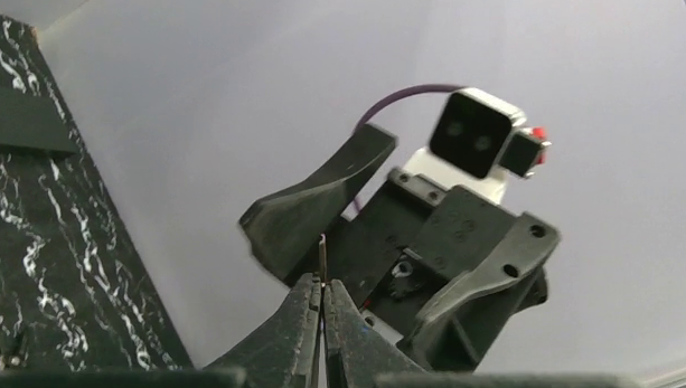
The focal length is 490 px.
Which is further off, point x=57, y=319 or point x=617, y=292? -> point x=617, y=292
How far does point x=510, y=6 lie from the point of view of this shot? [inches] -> 31
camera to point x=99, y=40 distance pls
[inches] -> 35
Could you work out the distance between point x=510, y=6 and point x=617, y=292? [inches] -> 19
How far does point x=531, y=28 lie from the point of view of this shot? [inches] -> 31
